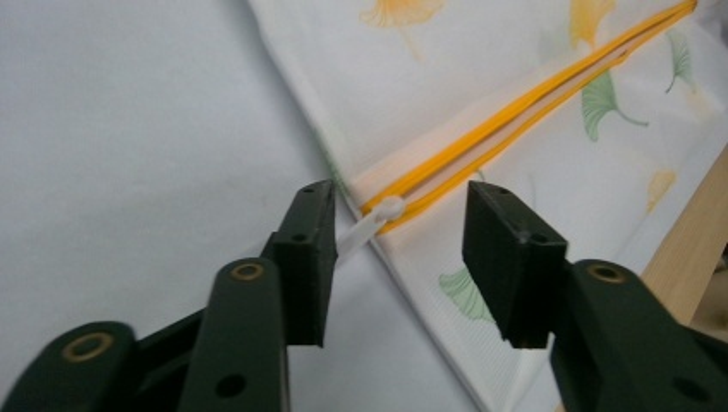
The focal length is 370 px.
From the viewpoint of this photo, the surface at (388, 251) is 139 mm away.
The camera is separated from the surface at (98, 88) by 107 mm.
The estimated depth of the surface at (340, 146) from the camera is 138 mm.
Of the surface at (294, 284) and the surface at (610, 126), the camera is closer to the surface at (294, 284).
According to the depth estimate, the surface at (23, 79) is 100 mm from the camera.
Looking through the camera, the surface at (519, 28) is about 197 mm away.
